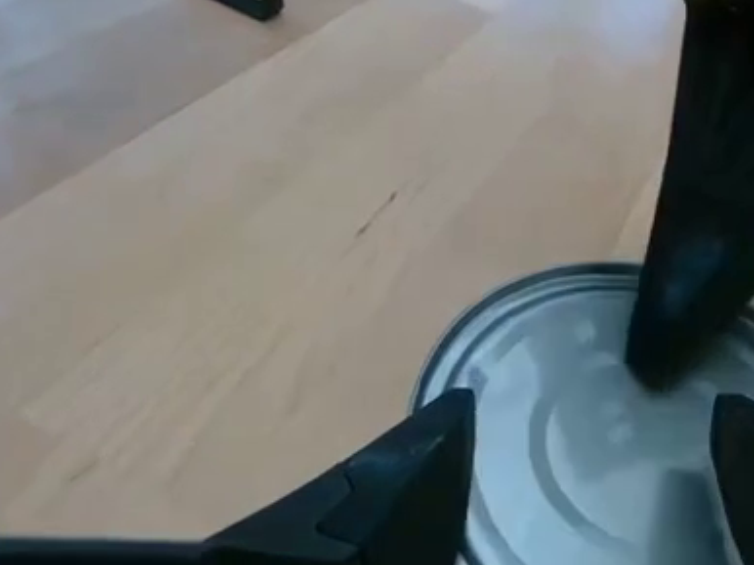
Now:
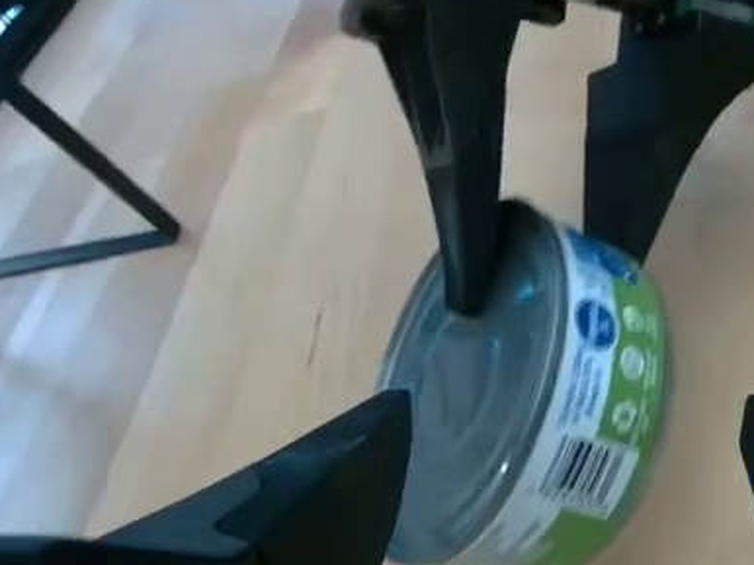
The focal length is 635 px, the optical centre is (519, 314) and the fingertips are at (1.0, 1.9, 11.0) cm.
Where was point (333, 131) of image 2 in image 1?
[489, 40]
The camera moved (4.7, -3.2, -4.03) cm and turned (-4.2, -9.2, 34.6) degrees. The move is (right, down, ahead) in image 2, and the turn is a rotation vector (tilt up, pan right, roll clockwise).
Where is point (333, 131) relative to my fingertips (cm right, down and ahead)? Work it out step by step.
Same point in image 1: (489, 40)
Lens distortion: small
With the camera's turn undone = (489, 40) rotated by (4.2, 9.2, -34.6) degrees = (418, 28)
Parallax in y = 28 - 131 = -103 px
Pixels from centre = 28 - 314 = -286 px
Depth = (focal length * move down - pixels from centre * move ahead) / parallax = (635 * (-3.2) - (-286) * (-4.03)) / (-103) = (-2032 - 1152.58) / (-103) = -3184.58 / (-103) = 30.9 cm
Right of the camera = (x - centre x) * depth / focal length = (333 - 519) * 30.9 / 635 = -9.1 cm
Down from the camera = (y - centre y) * depth / focal length = (131 - 314) * 30.9 / 635 = -8.9 cm
Offset = (right, down, depth) - fingertips = (-9.1, -8.9, 30.9) - (1.0, 1.9, 11.0) = (-10.1, -10.8, 19.9) cm
Between the fingers? no
